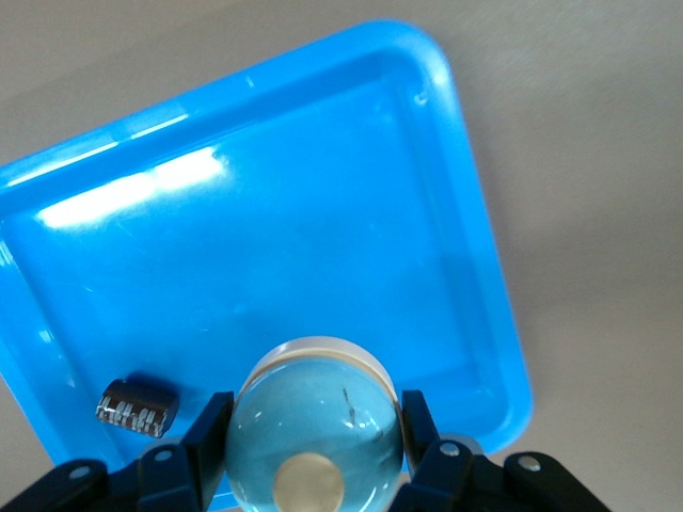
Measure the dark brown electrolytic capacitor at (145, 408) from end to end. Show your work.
True span ≈ 4.8 cm
Edge pixels: (102, 396), (173, 417)
Apparent span = sqrt((173 - 102)^2 + (417 - 396)^2) = 74 px
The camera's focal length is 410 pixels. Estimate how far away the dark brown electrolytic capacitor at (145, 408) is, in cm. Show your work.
Distance from the camera = focal length * true span / apparent span = 410 * 4.8 / 74 = 26.6 cm
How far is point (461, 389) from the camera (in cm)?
28.2
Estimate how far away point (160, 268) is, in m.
0.275
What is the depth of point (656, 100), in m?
0.228
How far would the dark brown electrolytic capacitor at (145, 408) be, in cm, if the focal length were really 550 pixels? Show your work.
Distance from the camera = focal length * true span / apparent span = 550 * 4.8 / 74 = 35.7 cm
